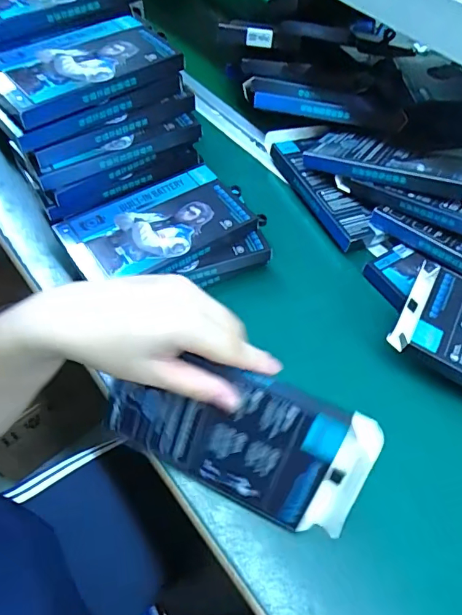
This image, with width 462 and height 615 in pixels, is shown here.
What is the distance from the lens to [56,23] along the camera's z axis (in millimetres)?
460

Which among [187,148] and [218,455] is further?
[187,148]

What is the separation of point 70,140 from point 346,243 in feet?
0.93

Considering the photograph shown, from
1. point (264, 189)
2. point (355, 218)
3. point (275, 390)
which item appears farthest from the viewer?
point (264, 189)

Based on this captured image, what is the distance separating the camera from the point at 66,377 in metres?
0.91

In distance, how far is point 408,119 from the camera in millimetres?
496

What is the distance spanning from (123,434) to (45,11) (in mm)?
414

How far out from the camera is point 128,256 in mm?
412

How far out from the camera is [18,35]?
440 mm

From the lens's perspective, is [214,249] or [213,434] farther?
[214,249]

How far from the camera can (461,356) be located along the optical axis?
37.2cm

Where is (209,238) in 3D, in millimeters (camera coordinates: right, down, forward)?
(-20, -64, 426)

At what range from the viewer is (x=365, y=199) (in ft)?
1.61

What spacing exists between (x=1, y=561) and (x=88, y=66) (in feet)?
1.30

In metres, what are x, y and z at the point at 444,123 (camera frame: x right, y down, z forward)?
(0.231, -0.200, 0.501)

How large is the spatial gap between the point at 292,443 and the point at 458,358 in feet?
0.54

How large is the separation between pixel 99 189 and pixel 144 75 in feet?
0.37

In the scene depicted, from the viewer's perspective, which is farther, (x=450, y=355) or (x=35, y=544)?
(x=450, y=355)

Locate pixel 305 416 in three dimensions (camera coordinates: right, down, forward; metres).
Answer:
(0.048, 0.070, 0.298)

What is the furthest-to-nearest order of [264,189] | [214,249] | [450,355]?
[264,189]
[214,249]
[450,355]

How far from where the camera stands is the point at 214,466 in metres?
0.33

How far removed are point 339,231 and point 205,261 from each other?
147 millimetres

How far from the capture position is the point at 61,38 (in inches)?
17.70
